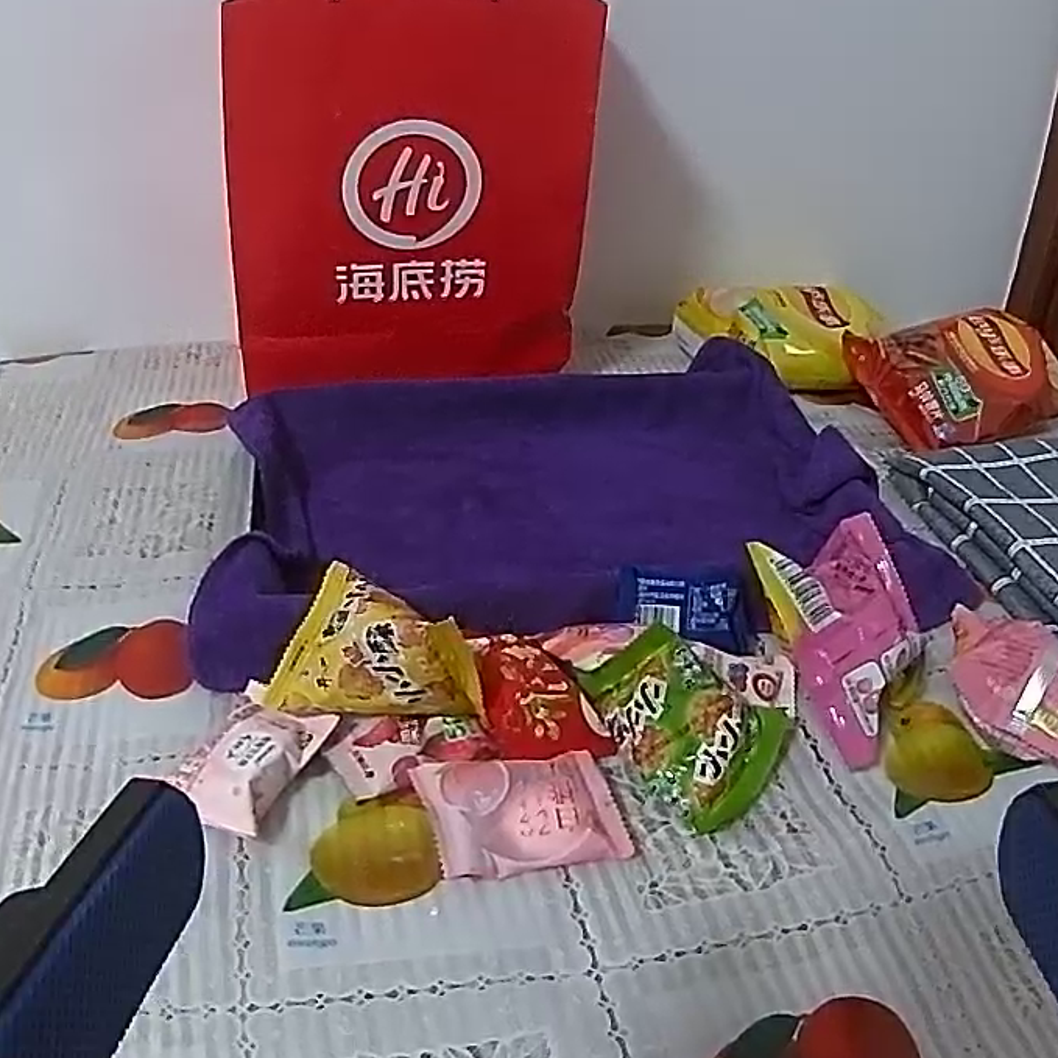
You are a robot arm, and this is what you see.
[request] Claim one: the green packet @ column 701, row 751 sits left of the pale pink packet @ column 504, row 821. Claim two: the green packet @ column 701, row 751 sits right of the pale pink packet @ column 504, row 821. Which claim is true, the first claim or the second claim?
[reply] The second claim.
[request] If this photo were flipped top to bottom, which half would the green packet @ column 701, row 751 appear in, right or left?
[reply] Right.
